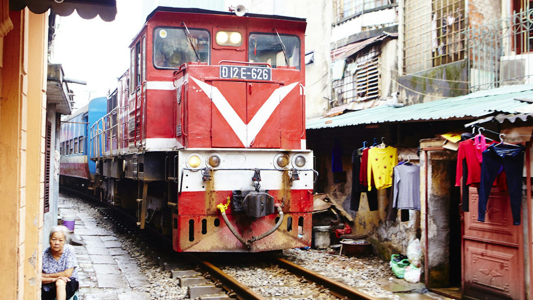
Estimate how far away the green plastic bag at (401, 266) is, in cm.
789.1
